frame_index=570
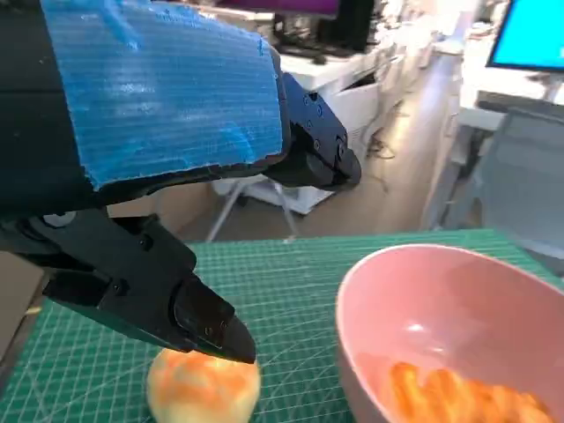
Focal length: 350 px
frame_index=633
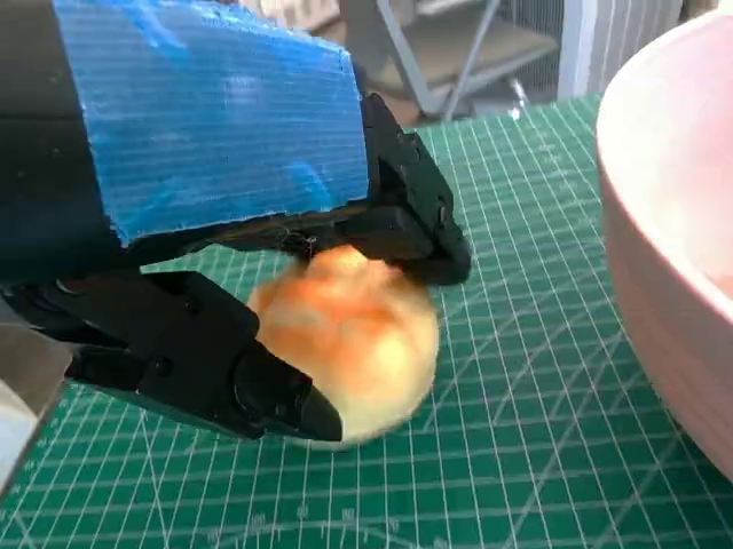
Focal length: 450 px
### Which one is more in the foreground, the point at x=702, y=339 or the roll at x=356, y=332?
point at x=702, y=339

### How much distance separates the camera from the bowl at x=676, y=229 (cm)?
15.2

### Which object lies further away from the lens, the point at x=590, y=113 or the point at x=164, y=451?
point at x=590, y=113

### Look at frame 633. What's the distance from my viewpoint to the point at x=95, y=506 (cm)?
16.8

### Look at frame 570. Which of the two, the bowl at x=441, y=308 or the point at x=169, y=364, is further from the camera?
bowl at x=441, y=308

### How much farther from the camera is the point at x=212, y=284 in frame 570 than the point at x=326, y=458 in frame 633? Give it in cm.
19.8

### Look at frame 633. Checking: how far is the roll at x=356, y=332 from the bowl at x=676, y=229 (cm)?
11.4

